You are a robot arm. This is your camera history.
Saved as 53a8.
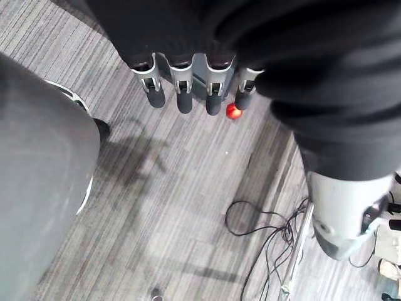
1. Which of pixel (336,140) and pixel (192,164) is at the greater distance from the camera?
pixel (192,164)
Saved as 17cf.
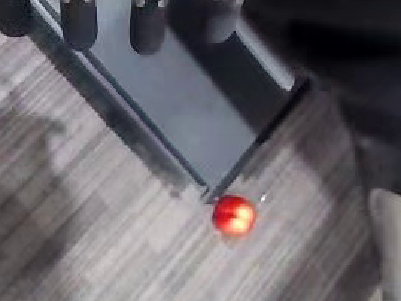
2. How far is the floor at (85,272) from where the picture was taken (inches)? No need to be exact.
25 inches
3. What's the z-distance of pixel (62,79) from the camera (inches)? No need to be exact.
25 inches
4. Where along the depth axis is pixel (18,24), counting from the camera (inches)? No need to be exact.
6 inches
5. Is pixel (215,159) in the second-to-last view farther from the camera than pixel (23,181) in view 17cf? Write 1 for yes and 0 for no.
1
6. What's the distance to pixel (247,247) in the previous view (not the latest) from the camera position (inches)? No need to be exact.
33 inches
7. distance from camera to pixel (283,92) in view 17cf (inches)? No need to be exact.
24 inches
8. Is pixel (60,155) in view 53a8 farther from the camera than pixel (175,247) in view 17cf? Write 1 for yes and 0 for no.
0
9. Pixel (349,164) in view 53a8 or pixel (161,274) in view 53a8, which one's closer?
pixel (349,164) in view 53a8
